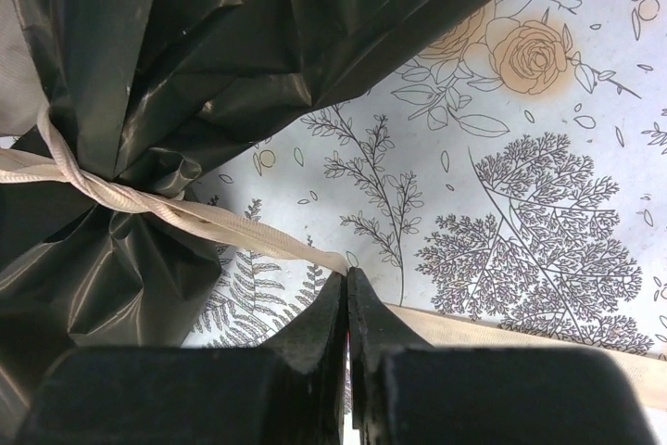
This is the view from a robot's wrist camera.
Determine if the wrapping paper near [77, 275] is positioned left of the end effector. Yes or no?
yes
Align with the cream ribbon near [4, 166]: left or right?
I'd say left.
